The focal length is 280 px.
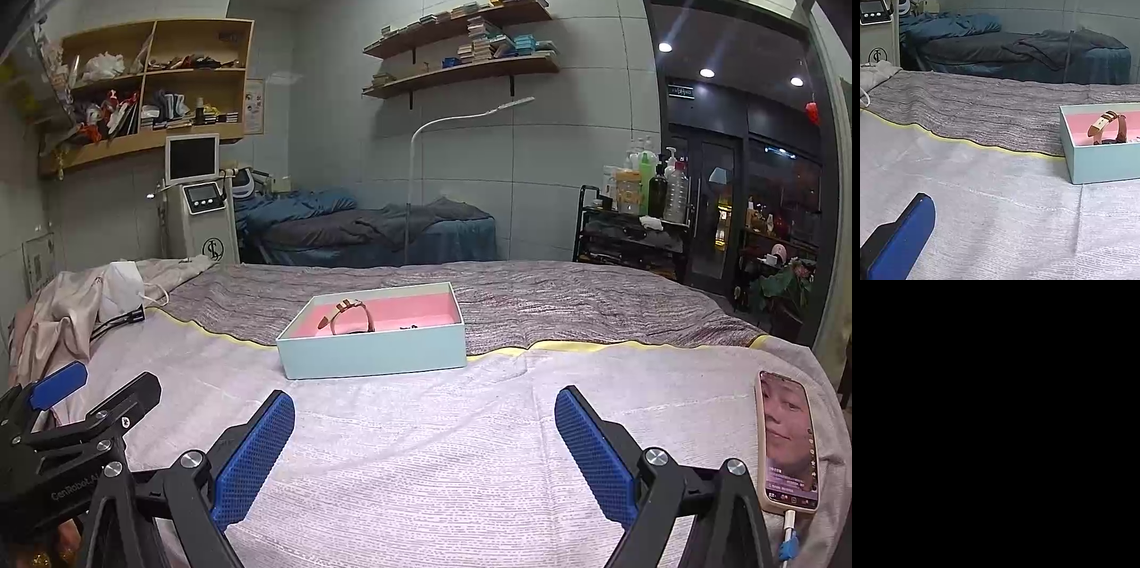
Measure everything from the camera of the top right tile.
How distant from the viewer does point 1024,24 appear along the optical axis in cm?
203.6

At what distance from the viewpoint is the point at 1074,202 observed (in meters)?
0.28

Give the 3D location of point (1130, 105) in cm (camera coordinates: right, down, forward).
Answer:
(20.9, -5.4, 41.0)

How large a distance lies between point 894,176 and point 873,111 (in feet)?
0.79

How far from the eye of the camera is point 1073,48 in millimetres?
1083

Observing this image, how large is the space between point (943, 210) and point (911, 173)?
0.08 meters

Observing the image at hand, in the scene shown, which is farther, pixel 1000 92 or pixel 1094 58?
pixel 1094 58

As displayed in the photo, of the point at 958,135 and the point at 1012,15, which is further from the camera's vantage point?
the point at 1012,15

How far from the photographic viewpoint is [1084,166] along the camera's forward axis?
301 millimetres

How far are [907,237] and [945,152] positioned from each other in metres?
0.29

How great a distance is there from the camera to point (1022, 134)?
0.45m

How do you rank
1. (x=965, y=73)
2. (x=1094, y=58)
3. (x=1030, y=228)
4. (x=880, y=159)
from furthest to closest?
(x=965, y=73), (x=1094, y=58), (x=880, y=159), (x=1030, y=228)

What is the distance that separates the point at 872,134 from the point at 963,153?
0.542ft

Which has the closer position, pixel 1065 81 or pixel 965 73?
pixel 1065 81

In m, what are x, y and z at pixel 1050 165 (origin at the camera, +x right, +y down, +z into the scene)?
(0.065, 0.033, 0.358)

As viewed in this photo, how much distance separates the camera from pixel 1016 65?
1225mm

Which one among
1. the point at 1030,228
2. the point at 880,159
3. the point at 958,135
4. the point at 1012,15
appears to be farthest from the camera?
the point at 1012,15

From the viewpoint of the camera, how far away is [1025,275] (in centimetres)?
19.7

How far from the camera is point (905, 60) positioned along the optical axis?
6.263 feet

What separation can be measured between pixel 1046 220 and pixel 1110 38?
1.35 m

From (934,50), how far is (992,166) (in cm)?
151.9

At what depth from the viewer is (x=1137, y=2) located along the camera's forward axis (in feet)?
4.43

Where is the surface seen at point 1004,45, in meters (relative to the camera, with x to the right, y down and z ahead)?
(0.012, -0.450, 1.279)
